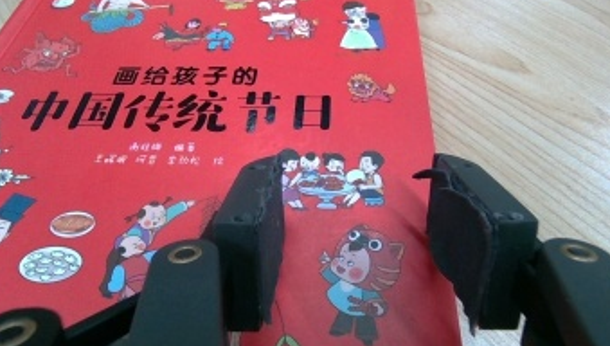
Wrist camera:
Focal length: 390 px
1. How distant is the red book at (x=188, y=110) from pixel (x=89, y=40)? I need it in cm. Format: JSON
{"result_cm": 6.2}
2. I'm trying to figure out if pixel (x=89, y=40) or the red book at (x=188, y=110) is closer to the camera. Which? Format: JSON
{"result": "red book at (x=188, y=110)"}
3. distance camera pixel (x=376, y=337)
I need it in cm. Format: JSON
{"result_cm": 9.5}
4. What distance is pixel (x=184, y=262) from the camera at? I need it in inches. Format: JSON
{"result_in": 2.6}
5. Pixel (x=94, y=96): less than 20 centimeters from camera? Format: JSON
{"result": true}
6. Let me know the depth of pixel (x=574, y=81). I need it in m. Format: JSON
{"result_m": 0.147}
